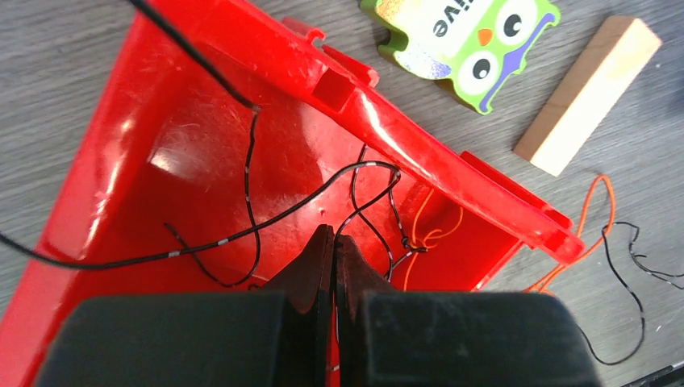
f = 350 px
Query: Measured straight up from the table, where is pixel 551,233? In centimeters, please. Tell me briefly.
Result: It's 7.8 cm up.
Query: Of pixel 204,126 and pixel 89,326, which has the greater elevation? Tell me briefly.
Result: Pixel 89,326 is higher.
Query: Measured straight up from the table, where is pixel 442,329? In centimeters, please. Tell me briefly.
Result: Its height is 12.6 cm.
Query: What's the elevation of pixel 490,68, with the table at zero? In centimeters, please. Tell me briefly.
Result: Its height is 1.9 cm.
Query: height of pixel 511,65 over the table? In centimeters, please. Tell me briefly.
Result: It's 1.8 cm up.
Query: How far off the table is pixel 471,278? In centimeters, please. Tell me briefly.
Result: It's 4.1 cm up.
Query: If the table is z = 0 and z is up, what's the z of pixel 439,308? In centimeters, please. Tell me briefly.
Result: Its height is 12.5 cm.
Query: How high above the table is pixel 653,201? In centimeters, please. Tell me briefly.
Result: Its height is 0.0 cm.
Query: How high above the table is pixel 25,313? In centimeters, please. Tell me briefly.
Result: It's 7.8 cm up.
